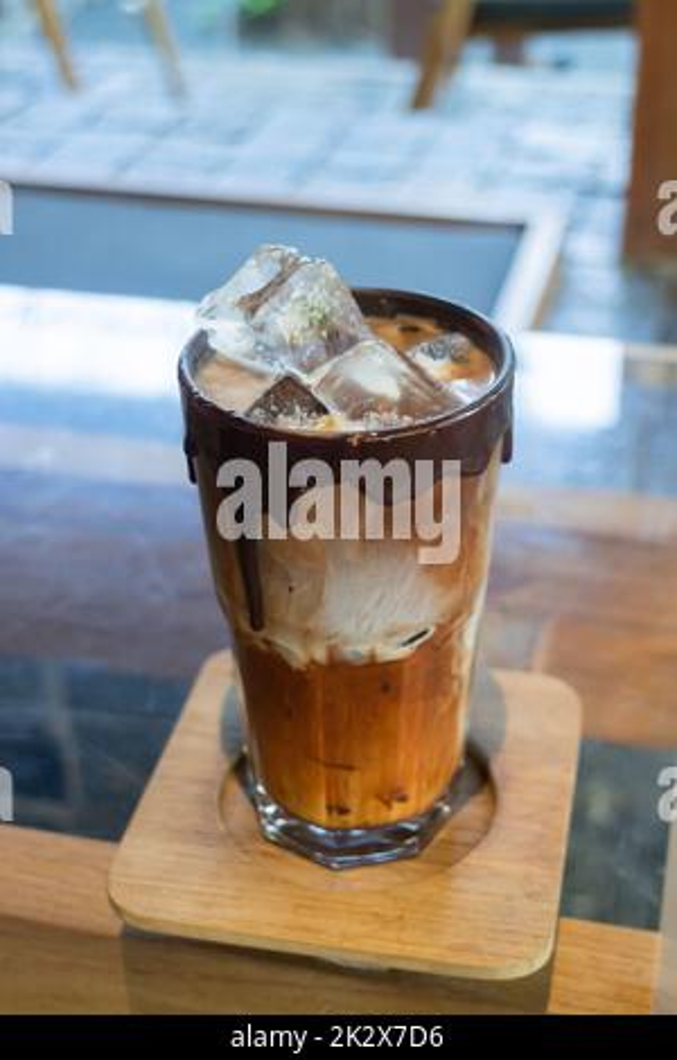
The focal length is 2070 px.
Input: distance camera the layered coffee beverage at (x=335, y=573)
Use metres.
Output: 0.518 metres
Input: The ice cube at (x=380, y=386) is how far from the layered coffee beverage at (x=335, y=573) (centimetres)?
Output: 4.8 centimetres
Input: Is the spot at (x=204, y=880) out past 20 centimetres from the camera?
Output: yes
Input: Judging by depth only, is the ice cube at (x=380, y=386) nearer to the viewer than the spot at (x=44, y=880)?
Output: yes
